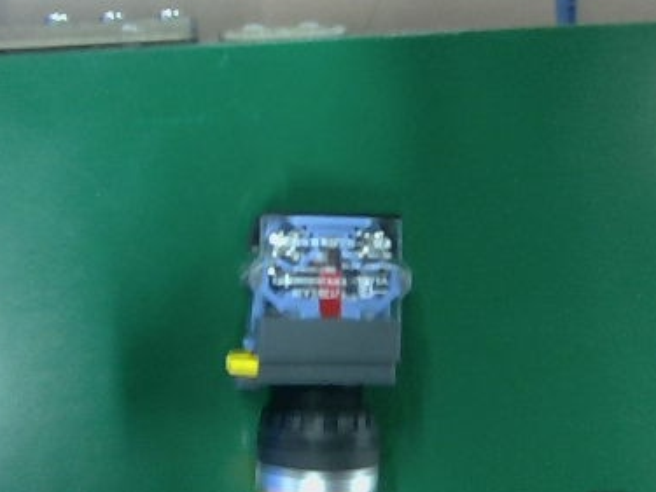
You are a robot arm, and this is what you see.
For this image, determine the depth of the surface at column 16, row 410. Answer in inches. 7.8 in.
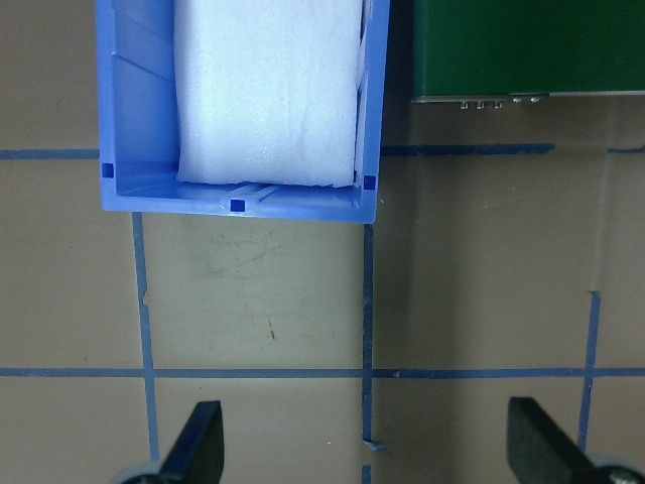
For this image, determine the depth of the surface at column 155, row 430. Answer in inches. 20.7 in.
